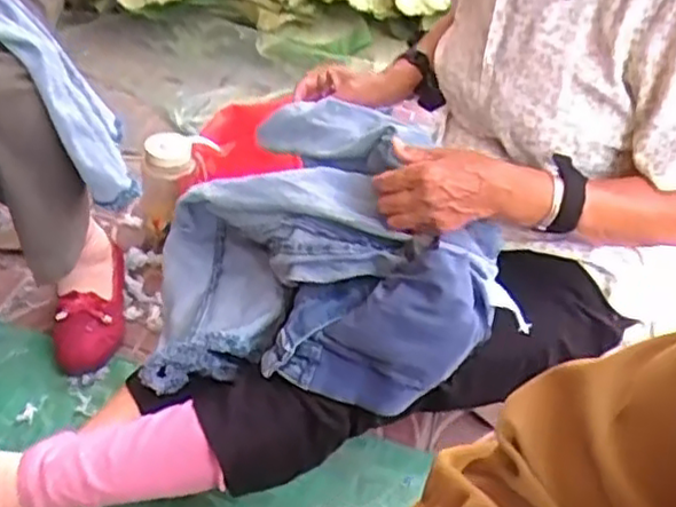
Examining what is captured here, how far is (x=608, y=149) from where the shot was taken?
748 mm

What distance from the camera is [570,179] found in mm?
712

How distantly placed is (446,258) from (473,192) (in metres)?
0.076

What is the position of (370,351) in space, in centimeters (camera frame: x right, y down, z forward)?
(3.0, 9.0, 70.1)

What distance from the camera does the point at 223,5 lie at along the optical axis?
1516mm

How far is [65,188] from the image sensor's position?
84.7 cm

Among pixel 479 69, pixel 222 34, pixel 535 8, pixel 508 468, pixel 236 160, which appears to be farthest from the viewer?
pixel 222 34

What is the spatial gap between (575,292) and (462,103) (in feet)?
0.763

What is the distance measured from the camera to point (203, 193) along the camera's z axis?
2.738 feet

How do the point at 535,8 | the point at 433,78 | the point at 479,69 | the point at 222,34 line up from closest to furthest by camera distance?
the point at 535,8 → the point at 479,69 → the point at 433,78 → the point at 222,34

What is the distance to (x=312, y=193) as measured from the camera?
766mm

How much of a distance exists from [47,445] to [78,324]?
0.949ft

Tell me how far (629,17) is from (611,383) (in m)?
0.496

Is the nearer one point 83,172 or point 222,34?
point 83,172

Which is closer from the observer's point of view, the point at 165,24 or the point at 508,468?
the point at 508,468

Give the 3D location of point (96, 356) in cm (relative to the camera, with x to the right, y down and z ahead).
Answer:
(-31.1, 13.3, 98.1)

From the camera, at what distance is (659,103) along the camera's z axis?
698 mm

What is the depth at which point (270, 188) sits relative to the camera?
77.9cm

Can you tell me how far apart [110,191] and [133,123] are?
1.867 ft

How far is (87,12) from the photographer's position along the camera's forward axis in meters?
1.496

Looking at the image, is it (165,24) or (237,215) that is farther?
(165,24)

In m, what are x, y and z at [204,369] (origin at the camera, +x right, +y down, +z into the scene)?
(-0.136, 0.118, 0.775)

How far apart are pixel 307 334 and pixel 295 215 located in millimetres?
123
